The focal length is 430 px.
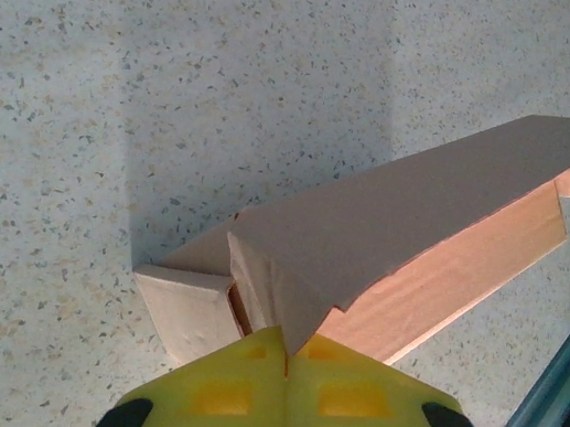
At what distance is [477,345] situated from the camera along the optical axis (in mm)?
314

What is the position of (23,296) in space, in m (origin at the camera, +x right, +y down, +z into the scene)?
(-0.100, 0.032, 0.163)

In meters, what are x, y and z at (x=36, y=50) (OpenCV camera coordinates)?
(-0.100, -0.066, 0.168)

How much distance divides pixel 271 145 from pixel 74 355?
133 millimetres

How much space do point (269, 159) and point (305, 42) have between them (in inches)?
2.93

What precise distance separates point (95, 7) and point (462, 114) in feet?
0.84

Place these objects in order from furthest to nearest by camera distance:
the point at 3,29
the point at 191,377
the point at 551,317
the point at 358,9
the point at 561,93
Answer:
1. the point at 561,93
2. the point at 551,317
3. the point at 358,9
4. the point at 3,29
5. the point at 191,377

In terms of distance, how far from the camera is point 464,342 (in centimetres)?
30.6

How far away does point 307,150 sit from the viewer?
0.785ft

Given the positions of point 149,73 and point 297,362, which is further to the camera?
point 149,73

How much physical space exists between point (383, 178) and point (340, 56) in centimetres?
15.7

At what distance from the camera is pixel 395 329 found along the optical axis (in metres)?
0.13

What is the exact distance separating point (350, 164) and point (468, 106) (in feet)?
0.43

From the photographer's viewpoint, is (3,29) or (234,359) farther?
(3,29)

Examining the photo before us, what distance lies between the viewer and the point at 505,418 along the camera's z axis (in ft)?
1.08

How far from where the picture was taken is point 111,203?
0.596 feet

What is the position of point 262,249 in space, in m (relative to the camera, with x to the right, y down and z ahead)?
(-0.005, 0.008, 0.093)

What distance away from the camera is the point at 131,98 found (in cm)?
18.8

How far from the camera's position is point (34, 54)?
0.17 metres

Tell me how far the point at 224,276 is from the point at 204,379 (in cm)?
5.7

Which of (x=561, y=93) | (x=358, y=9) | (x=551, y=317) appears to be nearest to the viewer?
(x=358, y=9)

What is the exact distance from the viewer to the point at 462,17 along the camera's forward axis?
12.87 inches

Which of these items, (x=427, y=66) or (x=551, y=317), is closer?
(x=427, y=66)
